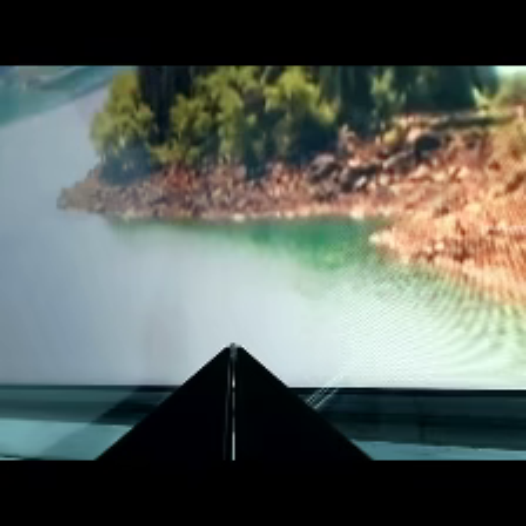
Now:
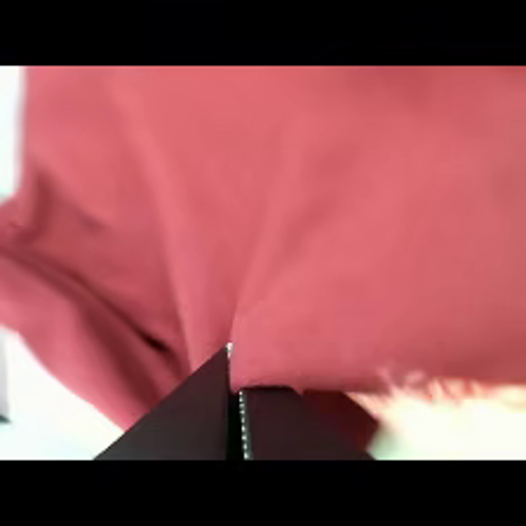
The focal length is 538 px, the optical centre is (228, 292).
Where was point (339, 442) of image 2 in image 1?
on the gripper
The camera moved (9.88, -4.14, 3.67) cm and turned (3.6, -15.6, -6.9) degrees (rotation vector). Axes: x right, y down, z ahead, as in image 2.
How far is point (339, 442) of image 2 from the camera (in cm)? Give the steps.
Match in image 1: it moves with the camera, so can't triangulate
Depth ≈ 12.9 cm
